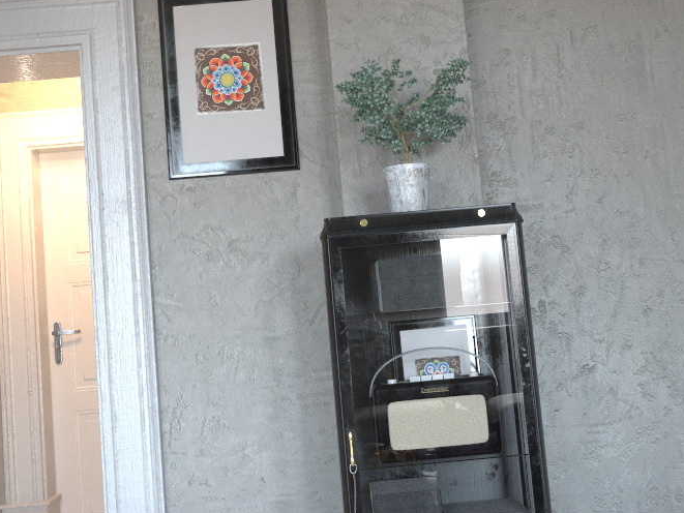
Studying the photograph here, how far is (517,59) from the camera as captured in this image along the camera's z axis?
10.6 feet

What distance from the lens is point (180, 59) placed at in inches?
127

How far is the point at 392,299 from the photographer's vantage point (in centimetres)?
258

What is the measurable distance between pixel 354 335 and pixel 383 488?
0.42m

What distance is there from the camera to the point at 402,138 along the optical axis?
2.75 metres

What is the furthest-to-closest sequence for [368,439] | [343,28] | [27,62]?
[27,62] > [343,28] > [368,439]

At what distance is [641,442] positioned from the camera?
3176 mm

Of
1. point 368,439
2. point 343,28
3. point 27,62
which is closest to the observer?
point 368,439

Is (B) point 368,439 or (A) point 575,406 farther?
(A) point 575,406

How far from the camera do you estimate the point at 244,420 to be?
3176 millimetres

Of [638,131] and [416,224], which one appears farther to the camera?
[638,131]

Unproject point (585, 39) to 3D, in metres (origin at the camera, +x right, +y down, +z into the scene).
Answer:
(0.87, -0.78, 3.24)

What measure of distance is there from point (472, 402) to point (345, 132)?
3.27 feet

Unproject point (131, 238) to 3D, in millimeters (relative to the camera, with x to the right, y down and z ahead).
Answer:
(-726, -64, 3182)

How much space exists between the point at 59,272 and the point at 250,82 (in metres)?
2.42

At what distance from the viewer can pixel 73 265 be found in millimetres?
5173

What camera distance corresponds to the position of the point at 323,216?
3.21m

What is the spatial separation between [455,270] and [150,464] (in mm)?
1303

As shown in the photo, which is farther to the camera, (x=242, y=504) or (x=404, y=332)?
(x=242, y=504)

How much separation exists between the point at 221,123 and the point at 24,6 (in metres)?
0.82

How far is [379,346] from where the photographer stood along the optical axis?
8.43 feet

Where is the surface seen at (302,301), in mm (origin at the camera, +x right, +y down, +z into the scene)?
(-136, 155, 3194)

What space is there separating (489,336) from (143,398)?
4.15 feet
